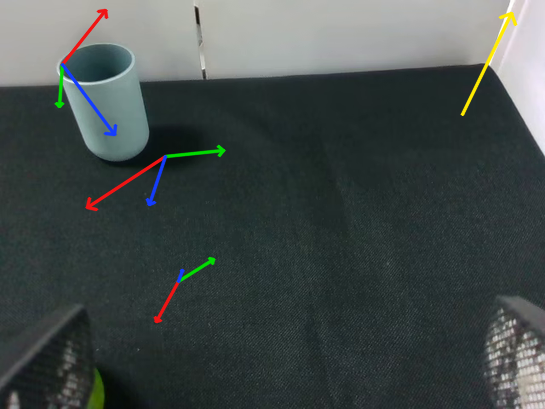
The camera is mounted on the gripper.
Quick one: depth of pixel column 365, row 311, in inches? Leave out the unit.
14.9
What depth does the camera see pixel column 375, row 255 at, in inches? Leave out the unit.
16.5
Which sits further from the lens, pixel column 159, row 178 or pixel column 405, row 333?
pixel column 159, row 178
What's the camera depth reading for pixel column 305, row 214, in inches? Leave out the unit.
18.0
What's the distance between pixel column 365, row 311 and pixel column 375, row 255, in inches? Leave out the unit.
2.4
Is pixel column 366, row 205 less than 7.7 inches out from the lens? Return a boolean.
false
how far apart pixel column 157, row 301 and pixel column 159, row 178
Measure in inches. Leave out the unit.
6.2
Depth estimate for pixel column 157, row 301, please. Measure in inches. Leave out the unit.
15.4
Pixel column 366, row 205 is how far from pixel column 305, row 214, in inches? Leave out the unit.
2.7
